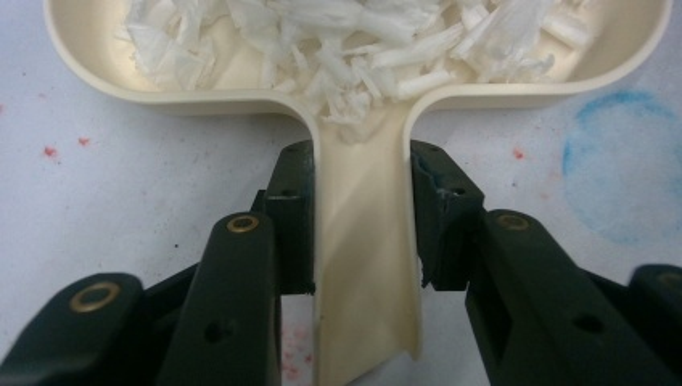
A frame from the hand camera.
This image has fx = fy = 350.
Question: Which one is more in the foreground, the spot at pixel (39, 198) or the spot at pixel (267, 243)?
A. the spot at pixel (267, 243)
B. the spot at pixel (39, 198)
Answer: A

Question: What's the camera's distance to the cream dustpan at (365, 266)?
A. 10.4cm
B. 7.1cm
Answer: A

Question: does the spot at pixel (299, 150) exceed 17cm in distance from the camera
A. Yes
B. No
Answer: B

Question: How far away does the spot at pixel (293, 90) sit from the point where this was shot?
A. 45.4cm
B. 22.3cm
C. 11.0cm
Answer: C

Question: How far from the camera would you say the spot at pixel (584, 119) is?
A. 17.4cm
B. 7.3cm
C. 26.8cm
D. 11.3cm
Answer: D

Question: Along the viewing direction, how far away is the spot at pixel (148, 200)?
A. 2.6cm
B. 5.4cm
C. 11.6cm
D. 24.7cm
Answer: C

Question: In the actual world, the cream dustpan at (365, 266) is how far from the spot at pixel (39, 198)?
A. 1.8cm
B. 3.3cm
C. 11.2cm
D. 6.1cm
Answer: C

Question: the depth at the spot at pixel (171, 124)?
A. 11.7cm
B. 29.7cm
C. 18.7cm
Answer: A

